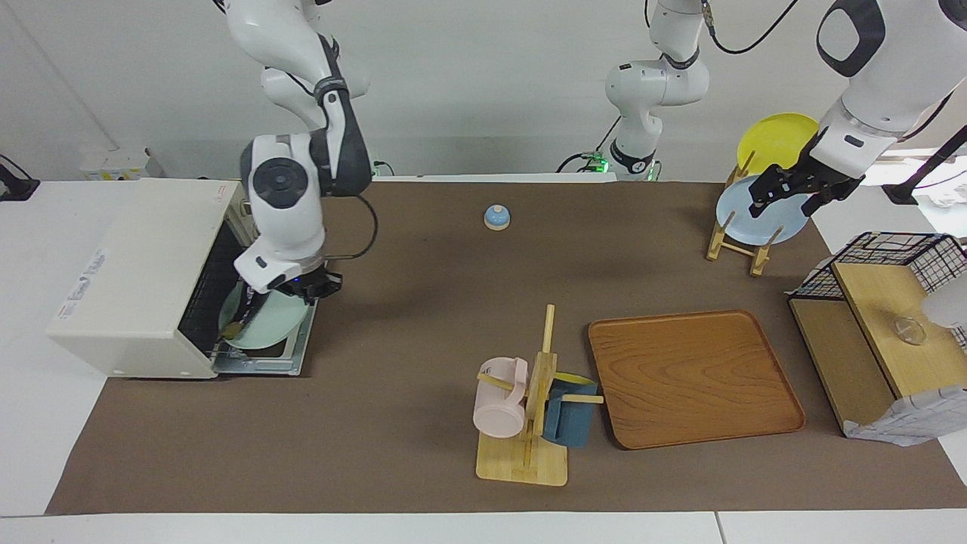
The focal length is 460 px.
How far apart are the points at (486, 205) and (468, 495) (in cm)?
68.4
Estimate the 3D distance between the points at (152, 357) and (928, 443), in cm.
140.7
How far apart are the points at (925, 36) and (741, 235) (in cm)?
65.9
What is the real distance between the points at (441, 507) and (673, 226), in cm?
83.9
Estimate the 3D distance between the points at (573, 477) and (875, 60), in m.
0.732
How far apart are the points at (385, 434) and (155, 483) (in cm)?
39.6
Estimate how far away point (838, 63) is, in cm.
57.4
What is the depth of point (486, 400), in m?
0.689
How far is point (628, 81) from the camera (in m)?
1.104
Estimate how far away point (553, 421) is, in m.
0.668
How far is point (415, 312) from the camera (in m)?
1.010
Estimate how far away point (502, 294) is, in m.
1.042
